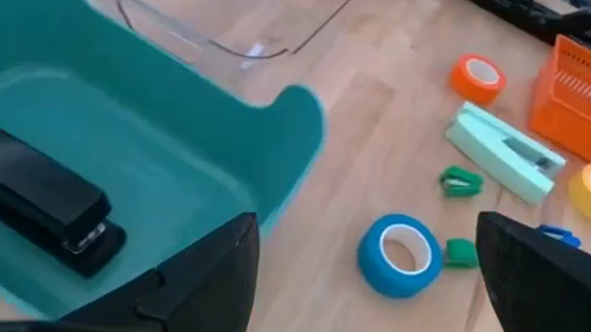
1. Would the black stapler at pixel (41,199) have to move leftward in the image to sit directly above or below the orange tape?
No.
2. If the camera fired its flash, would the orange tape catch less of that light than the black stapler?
Yes.
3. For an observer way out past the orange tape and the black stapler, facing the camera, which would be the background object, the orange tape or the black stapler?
The black stapler.
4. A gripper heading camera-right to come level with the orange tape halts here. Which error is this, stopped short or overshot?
Stopped short.
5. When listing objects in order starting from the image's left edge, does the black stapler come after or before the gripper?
Before.
